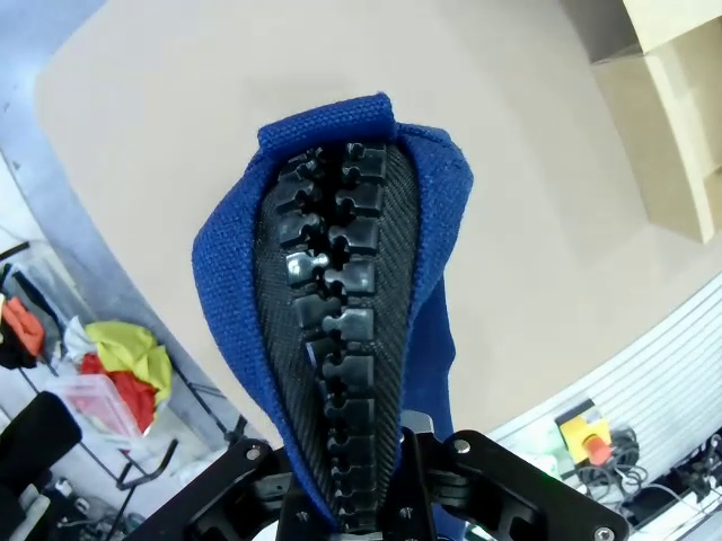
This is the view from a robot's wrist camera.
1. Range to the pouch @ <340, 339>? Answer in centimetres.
approximately 8.1 cm
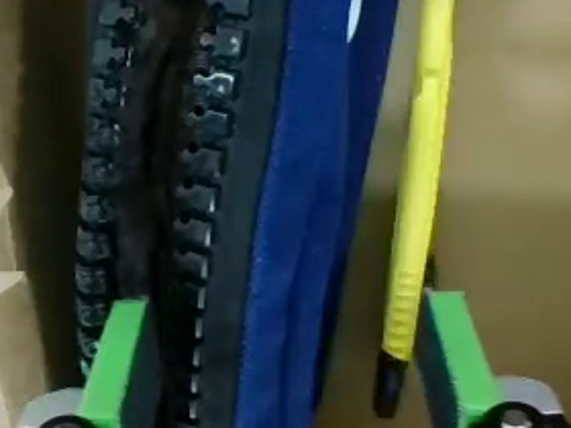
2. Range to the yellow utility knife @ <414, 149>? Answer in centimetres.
approximately 20.3 cm
